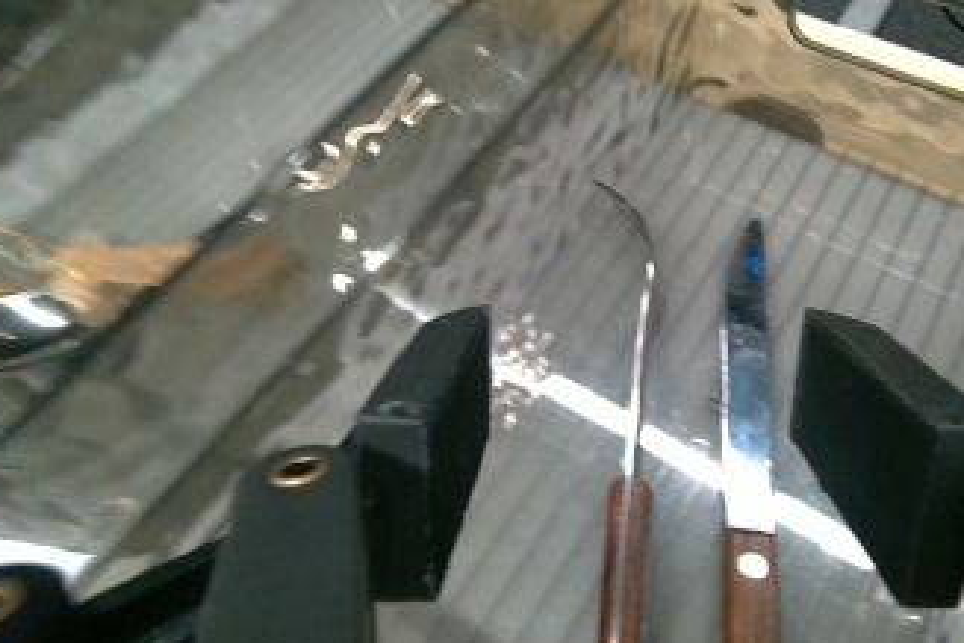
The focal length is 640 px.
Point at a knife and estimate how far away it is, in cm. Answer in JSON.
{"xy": [753, 585], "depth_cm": 16.7}
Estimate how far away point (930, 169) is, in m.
0.234
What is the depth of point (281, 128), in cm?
26.4
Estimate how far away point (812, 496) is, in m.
0.183
